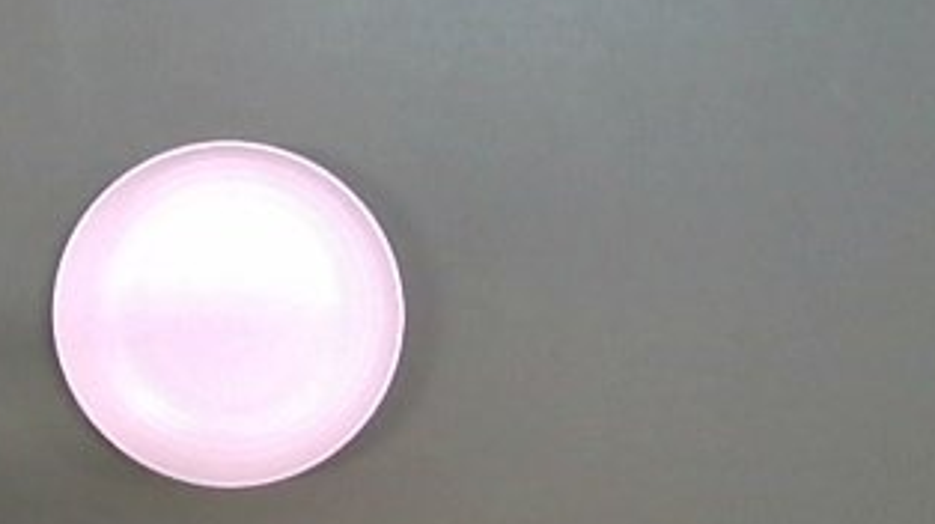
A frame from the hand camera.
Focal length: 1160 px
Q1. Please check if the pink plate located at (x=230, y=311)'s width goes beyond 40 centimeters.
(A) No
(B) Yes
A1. A

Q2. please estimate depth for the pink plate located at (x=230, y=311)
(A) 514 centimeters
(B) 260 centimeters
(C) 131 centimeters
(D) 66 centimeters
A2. D

